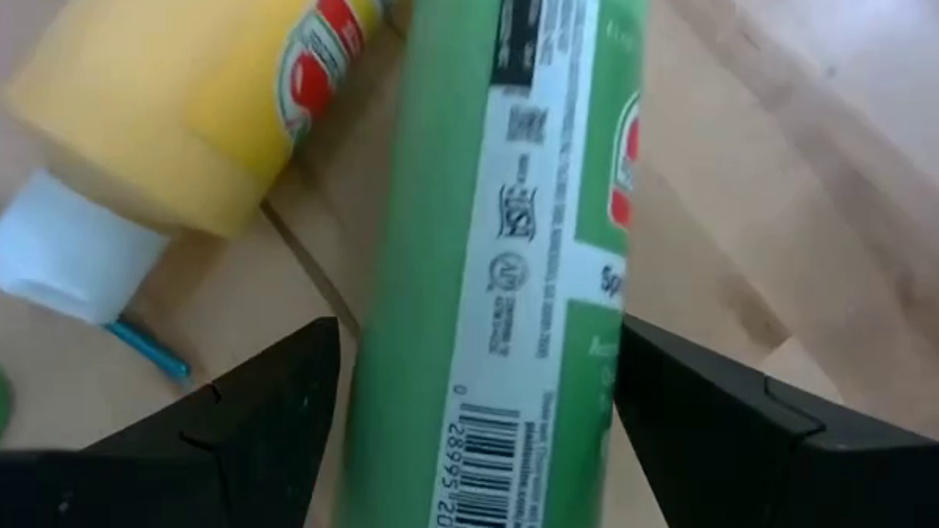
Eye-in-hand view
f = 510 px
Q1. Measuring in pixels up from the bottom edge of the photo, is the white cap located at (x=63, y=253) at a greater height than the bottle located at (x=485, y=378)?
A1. Yes

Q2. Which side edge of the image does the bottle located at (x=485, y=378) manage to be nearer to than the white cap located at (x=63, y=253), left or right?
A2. Right

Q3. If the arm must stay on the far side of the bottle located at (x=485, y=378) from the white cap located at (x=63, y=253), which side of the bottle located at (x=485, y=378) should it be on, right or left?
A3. Right

